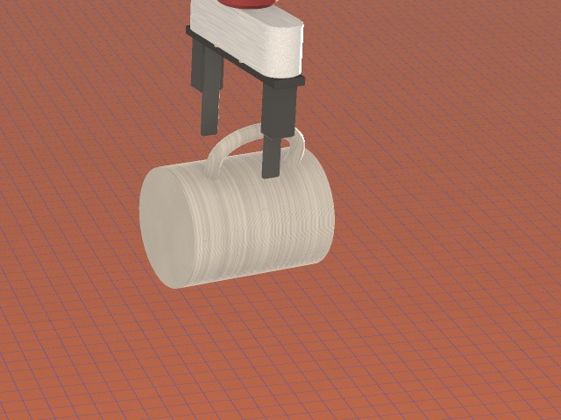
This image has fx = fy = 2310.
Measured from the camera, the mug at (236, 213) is 4.9 ft away.
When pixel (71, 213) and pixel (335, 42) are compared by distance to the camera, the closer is pixel (71, 213).
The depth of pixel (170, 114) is 15.7 ft.
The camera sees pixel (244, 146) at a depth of 15.2 ft.
